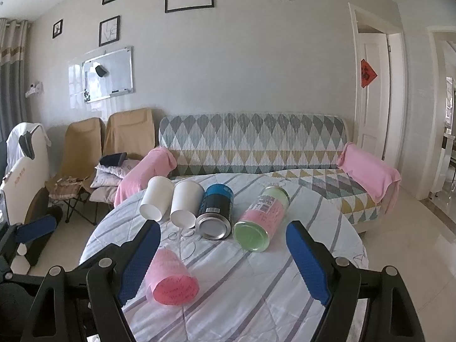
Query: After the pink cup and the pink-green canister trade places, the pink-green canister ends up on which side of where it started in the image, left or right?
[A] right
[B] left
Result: B
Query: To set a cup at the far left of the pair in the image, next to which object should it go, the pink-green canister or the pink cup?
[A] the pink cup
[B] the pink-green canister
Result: A
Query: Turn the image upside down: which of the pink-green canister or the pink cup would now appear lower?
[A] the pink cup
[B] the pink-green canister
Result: B
